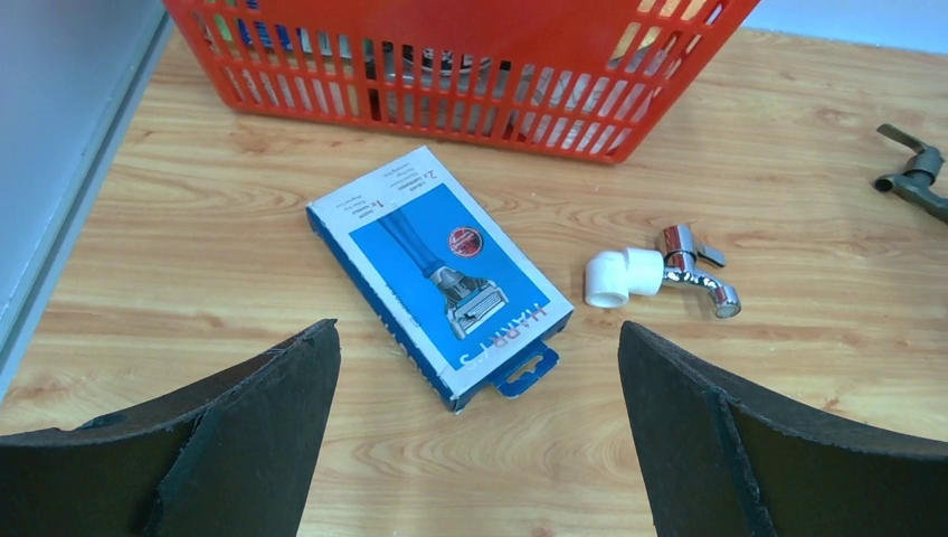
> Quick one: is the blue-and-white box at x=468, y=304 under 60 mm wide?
no
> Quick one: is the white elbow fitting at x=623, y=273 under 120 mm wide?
yes
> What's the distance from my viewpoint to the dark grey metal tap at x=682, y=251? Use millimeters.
404 mm
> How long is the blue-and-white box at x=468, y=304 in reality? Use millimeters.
208 mm
